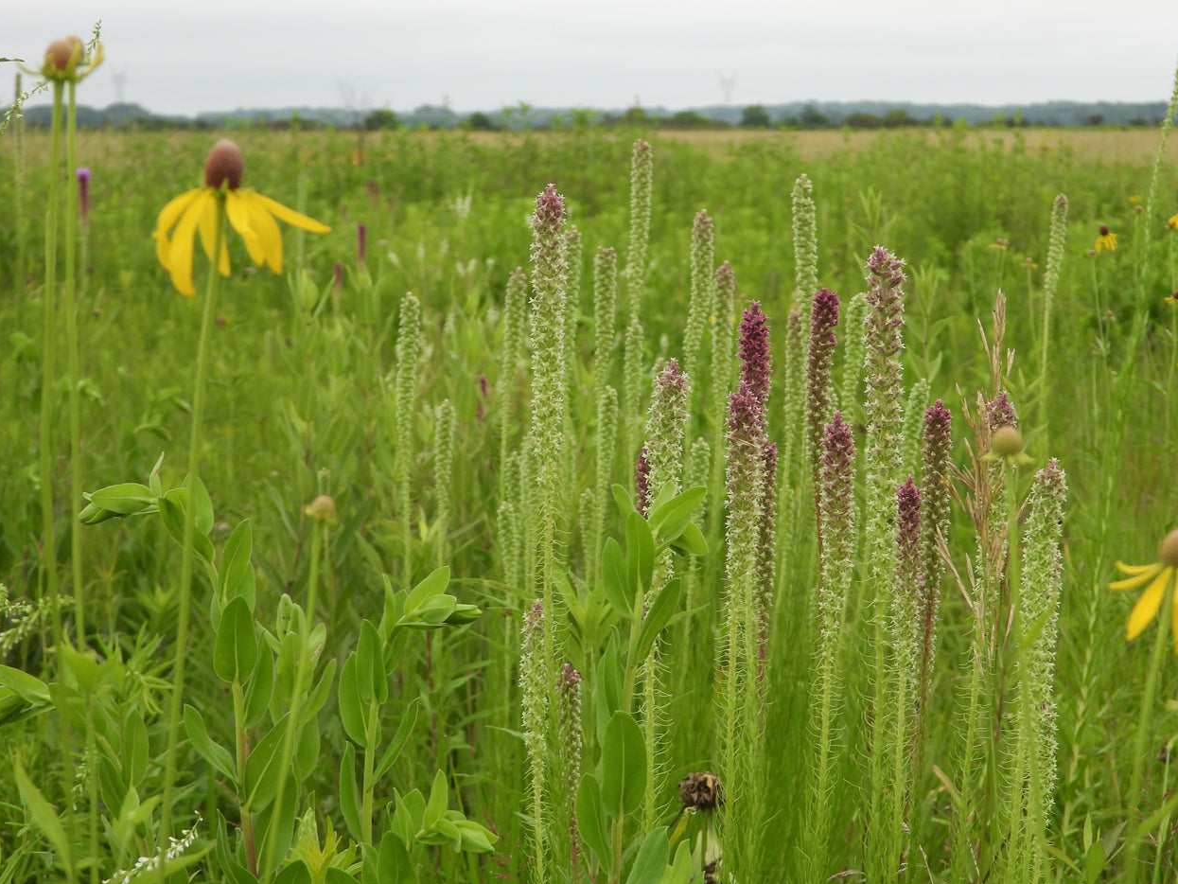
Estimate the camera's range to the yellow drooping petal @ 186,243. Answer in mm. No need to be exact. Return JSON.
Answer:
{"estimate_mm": 752}
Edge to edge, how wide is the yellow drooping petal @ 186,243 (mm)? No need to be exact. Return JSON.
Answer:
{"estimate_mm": 10}
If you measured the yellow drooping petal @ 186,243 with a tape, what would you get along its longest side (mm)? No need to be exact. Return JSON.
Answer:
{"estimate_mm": 44}
